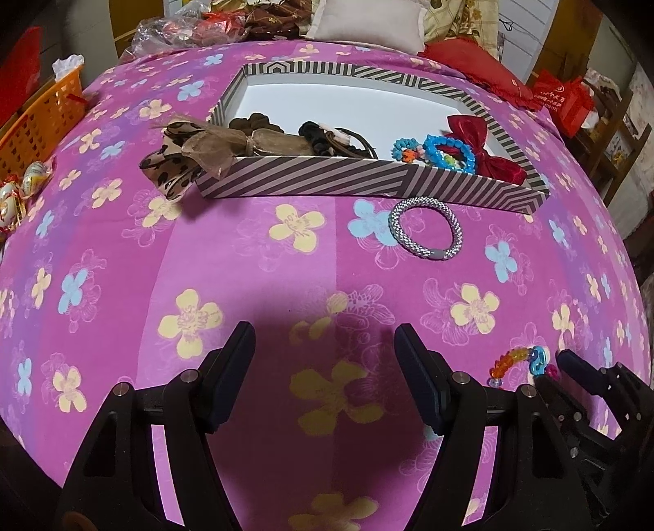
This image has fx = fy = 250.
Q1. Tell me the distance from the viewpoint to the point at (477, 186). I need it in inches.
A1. 6.7 inches

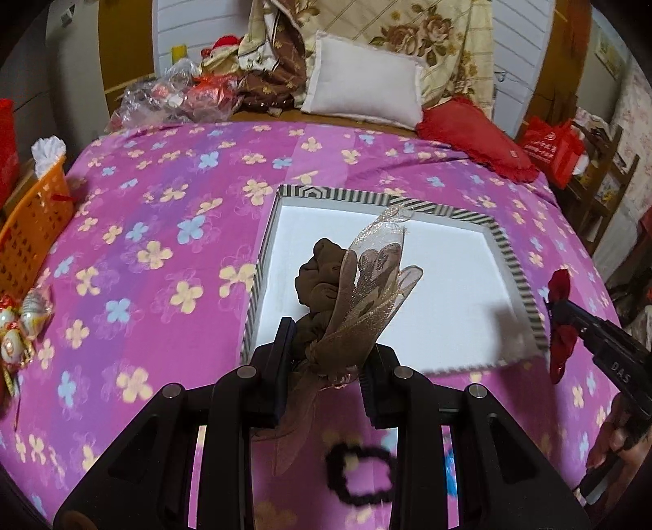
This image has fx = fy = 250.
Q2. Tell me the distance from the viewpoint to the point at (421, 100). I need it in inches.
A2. 30.2 inches

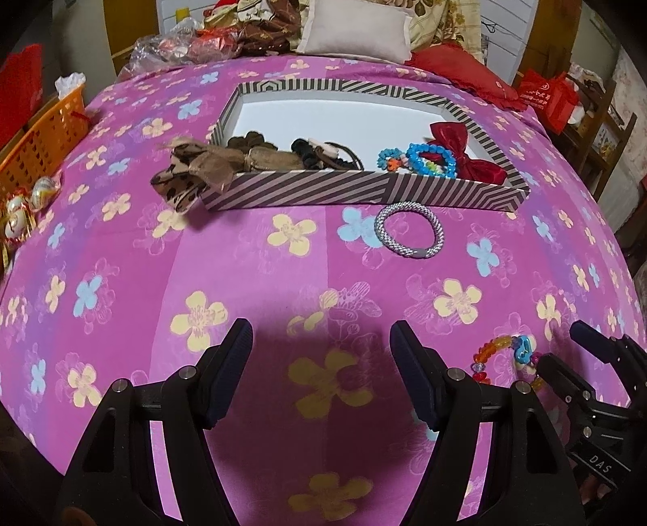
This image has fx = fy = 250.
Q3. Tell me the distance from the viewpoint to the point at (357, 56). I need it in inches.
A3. 24.7 inches

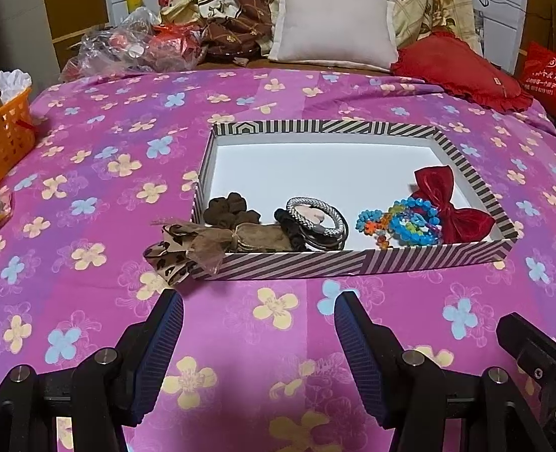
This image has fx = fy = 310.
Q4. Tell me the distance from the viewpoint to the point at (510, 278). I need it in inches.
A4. 10.3 inches

